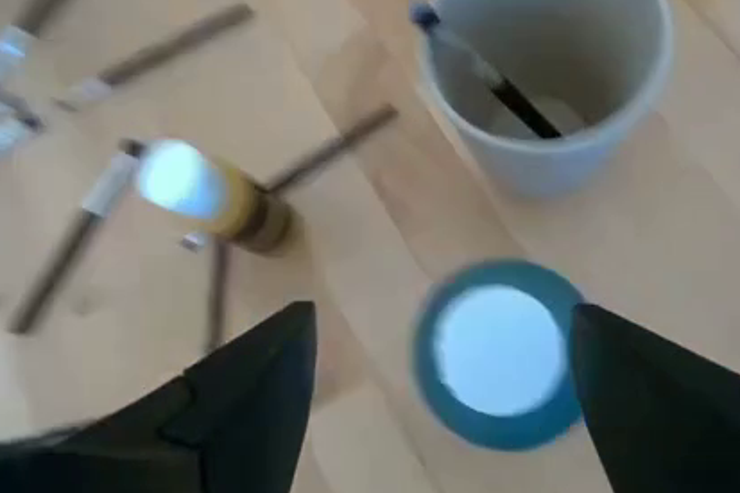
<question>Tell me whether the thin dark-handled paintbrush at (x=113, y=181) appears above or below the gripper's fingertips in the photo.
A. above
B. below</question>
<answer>A</answer>
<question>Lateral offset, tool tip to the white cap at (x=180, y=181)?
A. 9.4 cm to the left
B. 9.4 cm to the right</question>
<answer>A</answer>
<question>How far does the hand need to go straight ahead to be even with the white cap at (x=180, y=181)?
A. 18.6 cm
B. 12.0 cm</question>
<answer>B</answer>
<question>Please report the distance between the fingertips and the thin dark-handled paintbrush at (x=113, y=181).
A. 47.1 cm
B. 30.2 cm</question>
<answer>B</answer>
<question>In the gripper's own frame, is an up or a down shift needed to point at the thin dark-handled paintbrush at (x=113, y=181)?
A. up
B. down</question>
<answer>B</answer>
